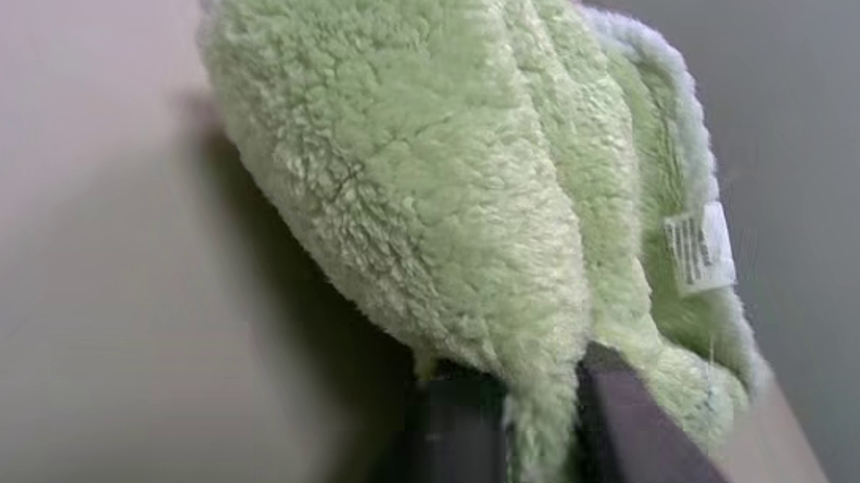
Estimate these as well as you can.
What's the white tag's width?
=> 12 mm
